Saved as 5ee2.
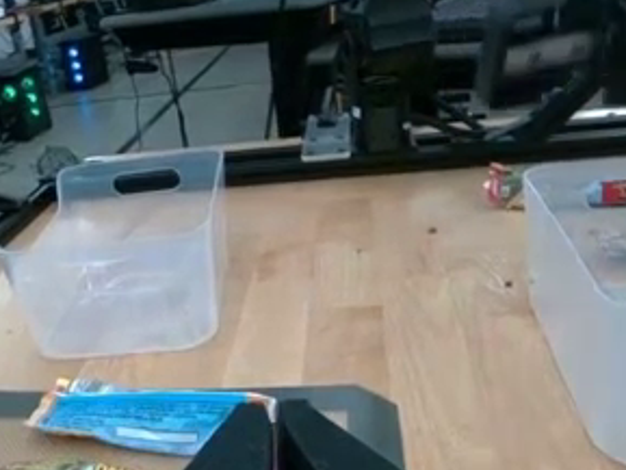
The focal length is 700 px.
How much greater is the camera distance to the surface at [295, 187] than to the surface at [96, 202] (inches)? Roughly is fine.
4 inches
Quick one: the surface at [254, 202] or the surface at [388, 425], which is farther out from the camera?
the surface at [254, 202]
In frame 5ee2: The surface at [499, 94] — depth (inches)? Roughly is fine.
15 inches
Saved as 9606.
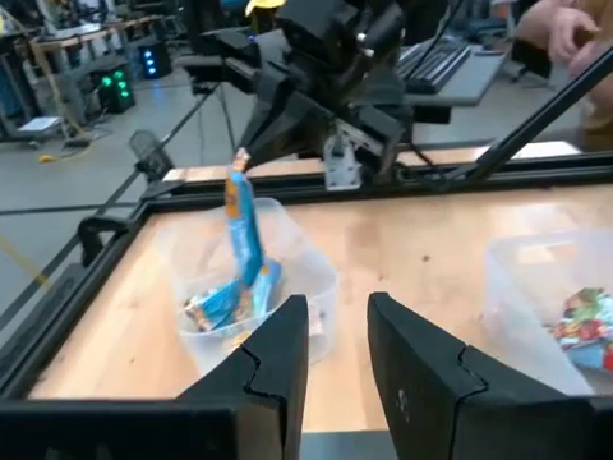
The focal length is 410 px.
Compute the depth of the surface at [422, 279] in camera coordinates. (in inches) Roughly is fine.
18 inches
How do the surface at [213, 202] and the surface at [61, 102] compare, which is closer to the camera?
the surface at [213, 202]
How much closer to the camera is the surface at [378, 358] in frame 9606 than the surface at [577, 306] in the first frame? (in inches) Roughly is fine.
10 inches
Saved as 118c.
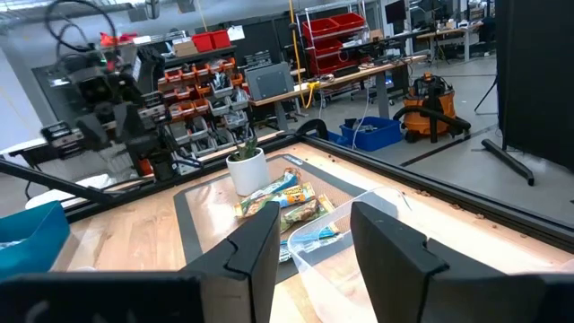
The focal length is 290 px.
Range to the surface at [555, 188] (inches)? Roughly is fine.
67 inches
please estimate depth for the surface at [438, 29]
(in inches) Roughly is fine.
215 inches
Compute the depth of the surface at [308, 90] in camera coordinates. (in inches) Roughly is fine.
96 inches
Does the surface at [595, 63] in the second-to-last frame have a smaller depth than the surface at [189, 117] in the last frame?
yes
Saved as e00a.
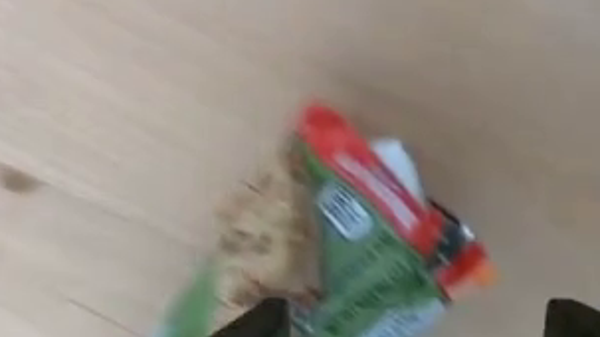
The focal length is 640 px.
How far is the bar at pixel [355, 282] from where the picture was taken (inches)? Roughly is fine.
5 inches
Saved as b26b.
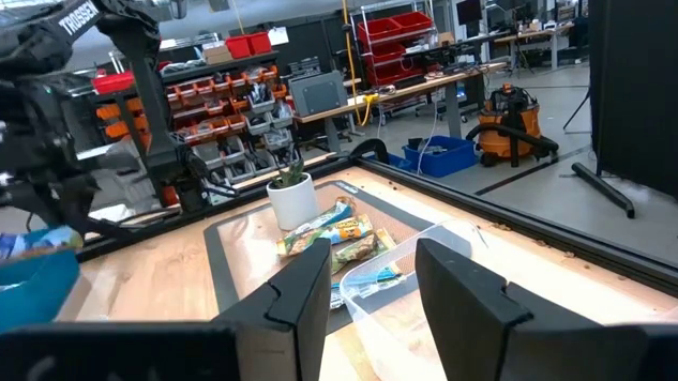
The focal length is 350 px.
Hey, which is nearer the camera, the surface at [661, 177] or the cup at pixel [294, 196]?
the cup at pixel [294, 196]
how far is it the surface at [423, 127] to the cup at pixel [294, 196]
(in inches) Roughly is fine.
143 inches
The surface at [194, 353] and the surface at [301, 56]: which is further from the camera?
the surface at [301, 56]
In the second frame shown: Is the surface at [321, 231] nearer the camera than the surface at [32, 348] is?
no
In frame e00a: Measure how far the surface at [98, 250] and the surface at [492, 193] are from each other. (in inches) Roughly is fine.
4 inches
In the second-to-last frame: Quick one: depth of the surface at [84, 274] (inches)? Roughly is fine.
6 inches
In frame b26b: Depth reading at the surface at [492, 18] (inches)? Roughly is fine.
209 inches
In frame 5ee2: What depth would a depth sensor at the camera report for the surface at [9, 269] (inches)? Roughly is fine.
17 inches
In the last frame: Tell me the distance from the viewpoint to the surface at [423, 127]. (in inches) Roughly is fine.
155 inches
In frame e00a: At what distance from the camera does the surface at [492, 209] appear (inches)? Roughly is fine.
5 inches
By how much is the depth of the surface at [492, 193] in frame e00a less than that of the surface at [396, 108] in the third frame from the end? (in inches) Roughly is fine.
137 inches
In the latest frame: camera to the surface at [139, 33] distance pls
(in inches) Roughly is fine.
25 inches
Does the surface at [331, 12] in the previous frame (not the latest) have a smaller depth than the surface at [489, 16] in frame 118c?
yes
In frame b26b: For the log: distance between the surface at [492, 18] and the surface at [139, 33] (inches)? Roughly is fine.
232 inches
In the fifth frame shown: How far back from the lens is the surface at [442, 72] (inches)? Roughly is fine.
119 inches
